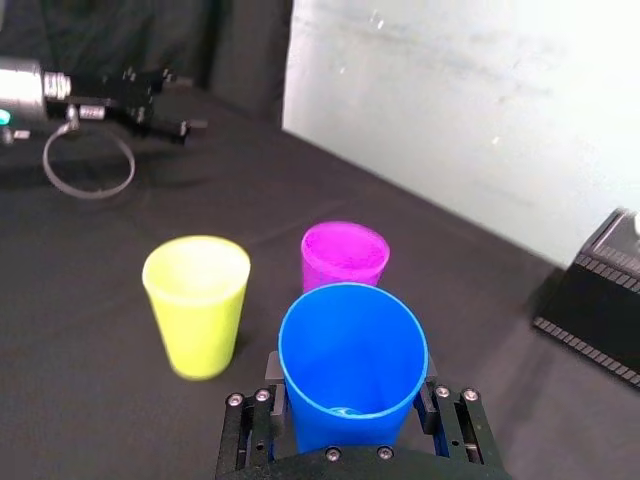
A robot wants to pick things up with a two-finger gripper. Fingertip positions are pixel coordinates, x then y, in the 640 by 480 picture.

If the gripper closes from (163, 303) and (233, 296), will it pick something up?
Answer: No

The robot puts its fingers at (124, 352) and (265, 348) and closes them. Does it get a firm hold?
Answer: No

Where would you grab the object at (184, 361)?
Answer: [[129, 305], [263, 295]]

